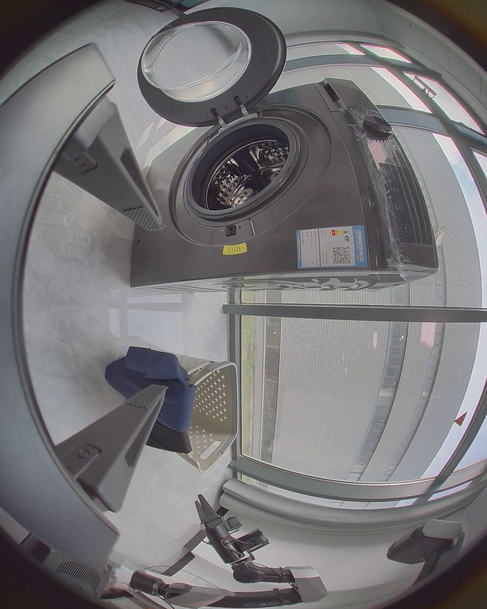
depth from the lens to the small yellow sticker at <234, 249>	32 centimeters
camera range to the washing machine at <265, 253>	29 centimeters
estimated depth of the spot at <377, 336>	81 centimeters
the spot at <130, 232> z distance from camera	53 centimeters
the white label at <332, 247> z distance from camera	23 centimeters
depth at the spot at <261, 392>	118 centimeters
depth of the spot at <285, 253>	27 centimeters
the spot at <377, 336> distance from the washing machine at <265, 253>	96 centimeters
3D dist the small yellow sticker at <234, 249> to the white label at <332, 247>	18 centimeters
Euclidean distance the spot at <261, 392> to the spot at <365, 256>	123 centimeters
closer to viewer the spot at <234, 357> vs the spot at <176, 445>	the spot at <176, 445>
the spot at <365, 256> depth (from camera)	21 centimeters
